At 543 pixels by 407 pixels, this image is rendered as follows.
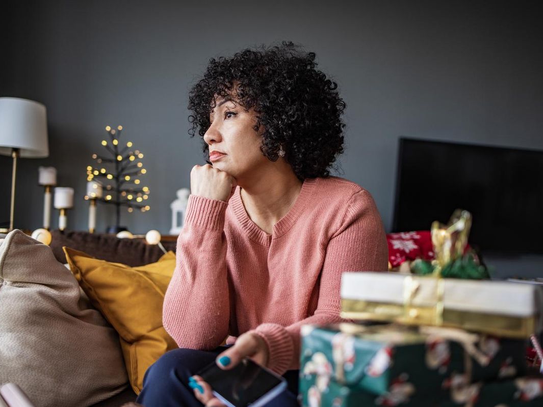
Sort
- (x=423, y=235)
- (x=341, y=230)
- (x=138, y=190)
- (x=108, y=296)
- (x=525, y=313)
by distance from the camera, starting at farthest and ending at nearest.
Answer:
(x=138, y=190)
(x=423, y=235)
(x=108, y=296)
(x=341, y=230)
(x=525, y=313)

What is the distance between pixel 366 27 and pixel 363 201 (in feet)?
9.47

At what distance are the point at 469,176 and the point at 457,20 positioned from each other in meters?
1.19

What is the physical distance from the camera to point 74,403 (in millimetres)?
1162

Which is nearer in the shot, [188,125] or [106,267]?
[106,267]

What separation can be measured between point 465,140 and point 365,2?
1258 mm

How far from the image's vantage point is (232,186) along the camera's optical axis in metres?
1.20

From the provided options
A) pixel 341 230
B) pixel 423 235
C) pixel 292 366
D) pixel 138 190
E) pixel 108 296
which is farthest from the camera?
pixel 138 190

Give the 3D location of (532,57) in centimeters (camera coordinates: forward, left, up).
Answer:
(402, -203, 114)

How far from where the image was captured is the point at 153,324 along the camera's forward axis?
1.39 metres

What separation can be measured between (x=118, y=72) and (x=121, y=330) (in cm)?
230

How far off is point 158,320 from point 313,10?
285 cm

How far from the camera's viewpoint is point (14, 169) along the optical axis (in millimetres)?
2760

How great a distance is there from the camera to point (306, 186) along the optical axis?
1.27 meters

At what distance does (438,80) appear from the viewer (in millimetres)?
3822

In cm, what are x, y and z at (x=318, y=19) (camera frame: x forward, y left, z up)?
(364, -33, 129)

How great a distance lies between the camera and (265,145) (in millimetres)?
1231

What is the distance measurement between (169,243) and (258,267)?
78cm

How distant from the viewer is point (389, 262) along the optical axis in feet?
7.24

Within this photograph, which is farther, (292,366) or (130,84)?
(130,84)

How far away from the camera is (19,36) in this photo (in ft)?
10.2

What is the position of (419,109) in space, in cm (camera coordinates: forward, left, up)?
(378, -108, 68)

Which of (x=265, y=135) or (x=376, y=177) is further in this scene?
(x=376, y=177)
